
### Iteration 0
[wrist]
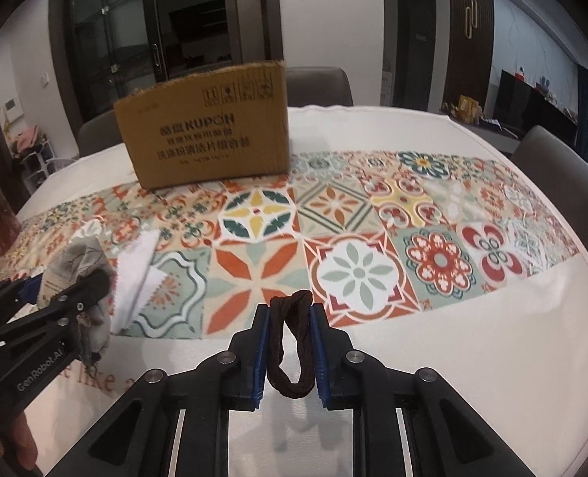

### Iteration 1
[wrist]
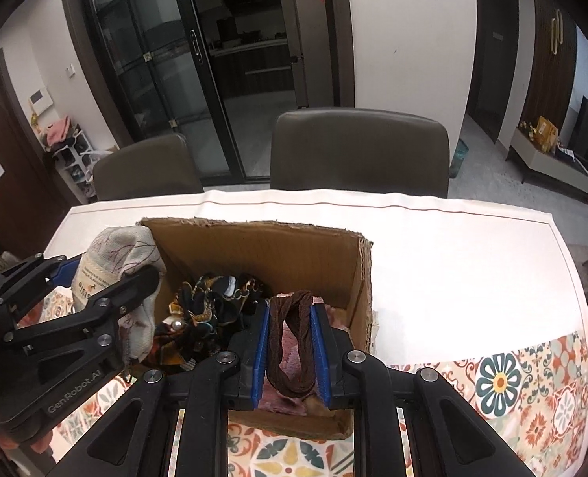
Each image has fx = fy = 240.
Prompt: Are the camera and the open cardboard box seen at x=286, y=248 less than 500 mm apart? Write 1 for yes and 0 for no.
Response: 1

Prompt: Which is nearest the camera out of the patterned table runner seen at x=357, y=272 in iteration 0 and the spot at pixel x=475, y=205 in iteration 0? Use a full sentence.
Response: The closer one is the patterned table runner seen at x=357, y=272 in iteration 0.

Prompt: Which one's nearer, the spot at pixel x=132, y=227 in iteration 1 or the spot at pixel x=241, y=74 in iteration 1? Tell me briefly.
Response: That's the spot at pixel x=132, y=227 in iteration 1.

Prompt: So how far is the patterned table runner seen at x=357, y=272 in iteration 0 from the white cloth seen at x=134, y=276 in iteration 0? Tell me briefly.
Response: Looks like 224 mm.

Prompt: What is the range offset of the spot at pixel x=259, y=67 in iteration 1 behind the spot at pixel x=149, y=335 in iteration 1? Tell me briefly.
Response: Around 2362 mm deeper.

